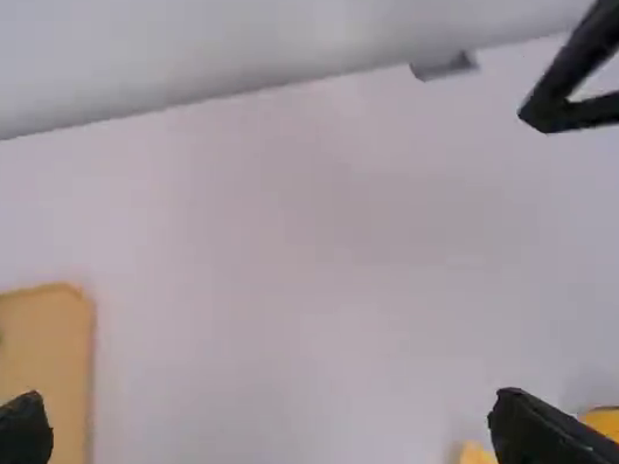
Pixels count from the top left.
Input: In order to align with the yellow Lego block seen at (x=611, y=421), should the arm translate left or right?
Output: right
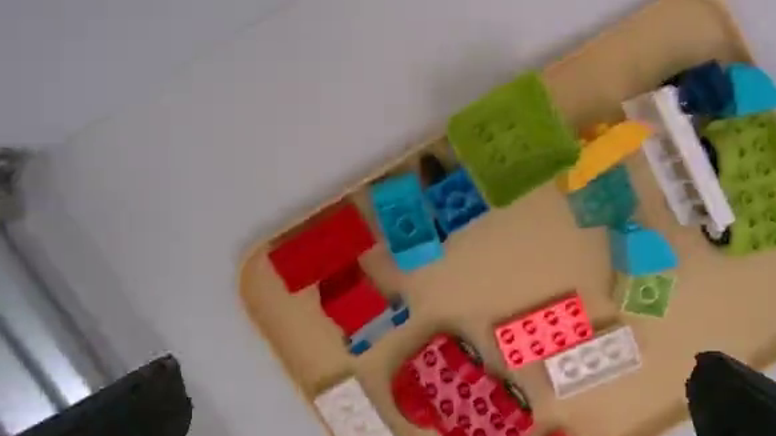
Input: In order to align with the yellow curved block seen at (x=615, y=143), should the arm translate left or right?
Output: right
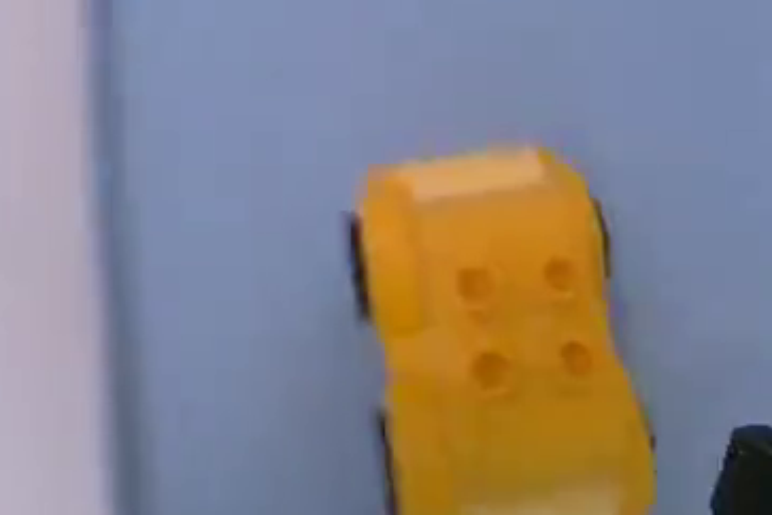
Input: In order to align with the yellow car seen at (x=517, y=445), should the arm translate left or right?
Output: right
